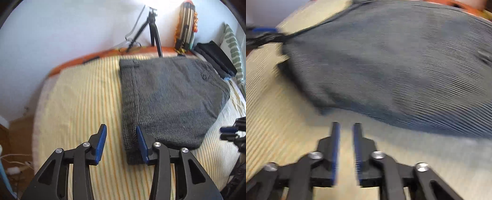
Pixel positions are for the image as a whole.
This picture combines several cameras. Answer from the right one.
Query: Roughly how far is the spot at pixel (278,154) from the pants located at (402,58) in the actual scene, in centimetres?
Result: 19.9
Query: Roughly how far is the spot at pixel (468,98) from the spot at pixel (455,144) in the actual scene, in centimetres?
Result: 4.8
Query: Roughly how far is the spot at pixel (374,89) from the spot at pixel (359,116) in the actual scene, in centimetres?
Result: 3.8
Query: Roughly how far is the spot at pixel (379,158) from the spot at pixel (390,61) in the actual scene, in centimetres?
Result: 11.9
Query: If I'm looking through this camera, how far away is the pants located at (402,58), in centimetres?
Result: 16.6
Query: Ranking the spot at pixel (359,116) and the spot at pixel (468,98) by distance from the camera, which comes out farther?
Result: spot at pixel (359,116)
Query: From where this photo was taken, how far away is the spot at pixel (455,144), in centimetres?
Result: 13.1
